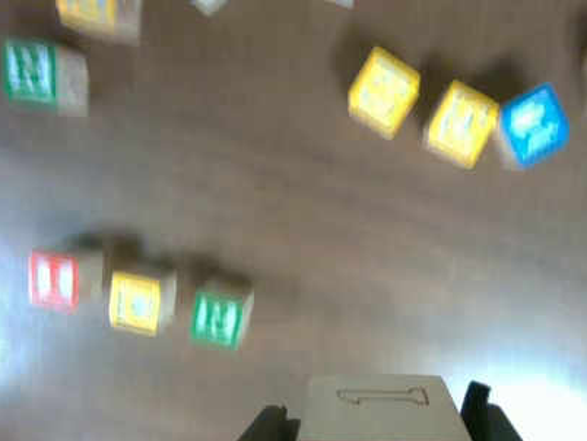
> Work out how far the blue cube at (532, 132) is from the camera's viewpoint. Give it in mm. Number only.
267
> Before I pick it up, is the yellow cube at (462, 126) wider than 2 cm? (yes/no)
Yes
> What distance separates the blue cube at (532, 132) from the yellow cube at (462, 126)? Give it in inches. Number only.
1.6
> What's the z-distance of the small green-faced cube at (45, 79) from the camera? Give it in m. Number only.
0.266
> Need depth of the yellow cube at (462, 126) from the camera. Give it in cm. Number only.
26.8
